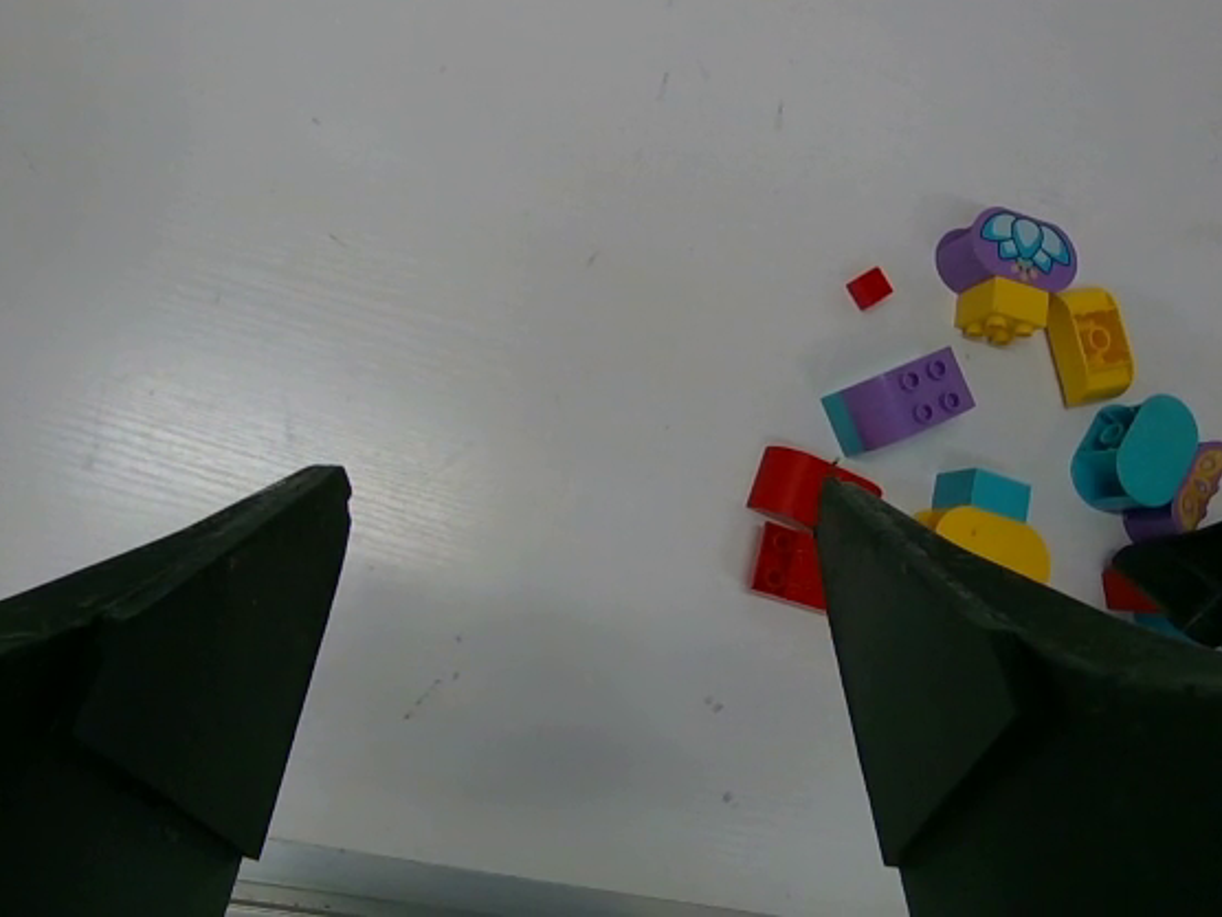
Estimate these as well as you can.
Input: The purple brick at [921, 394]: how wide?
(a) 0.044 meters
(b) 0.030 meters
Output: (b) 0.030 meters
